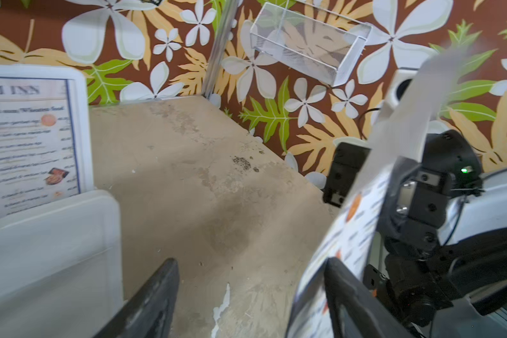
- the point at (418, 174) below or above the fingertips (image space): above
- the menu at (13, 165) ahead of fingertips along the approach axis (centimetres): 13.9
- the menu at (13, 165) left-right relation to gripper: left
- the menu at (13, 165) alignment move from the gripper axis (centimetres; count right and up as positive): [-26.3, -3.4]
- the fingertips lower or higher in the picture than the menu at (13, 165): lower
